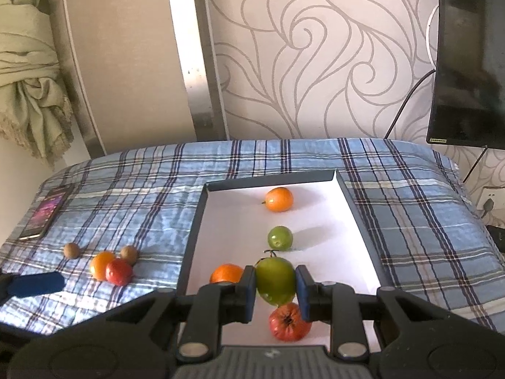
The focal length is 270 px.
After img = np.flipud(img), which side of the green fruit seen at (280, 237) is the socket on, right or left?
right

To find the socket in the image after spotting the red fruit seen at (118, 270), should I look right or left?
right

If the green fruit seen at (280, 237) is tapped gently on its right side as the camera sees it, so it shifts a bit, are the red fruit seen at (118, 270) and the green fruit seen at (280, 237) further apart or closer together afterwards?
closer together

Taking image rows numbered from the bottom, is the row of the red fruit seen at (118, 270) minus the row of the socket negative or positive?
negative

